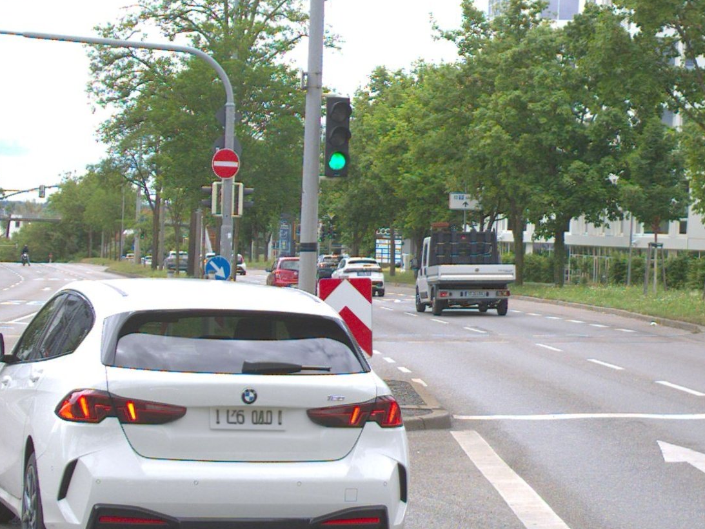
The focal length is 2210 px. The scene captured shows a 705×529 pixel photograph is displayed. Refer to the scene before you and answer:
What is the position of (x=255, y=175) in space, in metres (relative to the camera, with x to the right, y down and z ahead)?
(-1.89, -1.73, 43.05)

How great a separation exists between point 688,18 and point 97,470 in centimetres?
3966

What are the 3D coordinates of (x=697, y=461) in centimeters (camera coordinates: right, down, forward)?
(276, 157, 1762)

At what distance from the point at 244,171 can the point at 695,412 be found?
21411 millimetres

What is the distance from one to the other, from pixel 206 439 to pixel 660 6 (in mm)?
39528

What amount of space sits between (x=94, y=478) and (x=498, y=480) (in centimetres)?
705

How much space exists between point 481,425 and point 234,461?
12.0 meters

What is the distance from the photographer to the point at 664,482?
16395mm

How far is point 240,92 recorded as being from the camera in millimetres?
49980

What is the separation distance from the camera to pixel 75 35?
142ft

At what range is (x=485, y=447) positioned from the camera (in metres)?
18.9

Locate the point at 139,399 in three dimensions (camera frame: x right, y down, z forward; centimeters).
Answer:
(-92, 58, 959)

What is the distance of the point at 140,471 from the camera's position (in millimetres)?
9563

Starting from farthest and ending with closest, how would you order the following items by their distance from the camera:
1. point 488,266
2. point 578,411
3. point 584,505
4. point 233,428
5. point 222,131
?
point 488,266, point 222,131, point 578,411, point 584,505, point 233,428

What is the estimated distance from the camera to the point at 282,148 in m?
49.4

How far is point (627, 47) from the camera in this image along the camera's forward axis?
160 feet

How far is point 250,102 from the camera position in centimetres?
4993

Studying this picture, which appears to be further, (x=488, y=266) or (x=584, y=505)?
(x=488, y=266)

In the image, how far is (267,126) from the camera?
162 ft

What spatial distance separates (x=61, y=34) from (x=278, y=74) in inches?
305

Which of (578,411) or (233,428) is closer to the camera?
(233,428)

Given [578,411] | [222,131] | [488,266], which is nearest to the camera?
[578,411]
